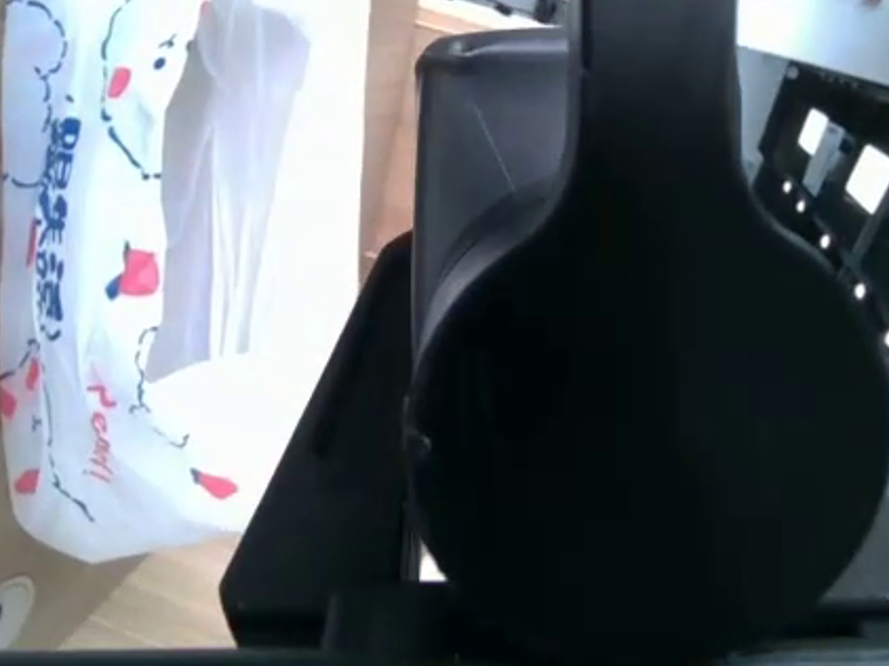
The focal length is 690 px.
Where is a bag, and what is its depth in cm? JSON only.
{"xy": [205, 321], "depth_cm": 46.8}
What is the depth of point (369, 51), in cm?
69.1
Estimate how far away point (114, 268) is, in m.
0.30
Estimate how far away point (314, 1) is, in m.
0.42
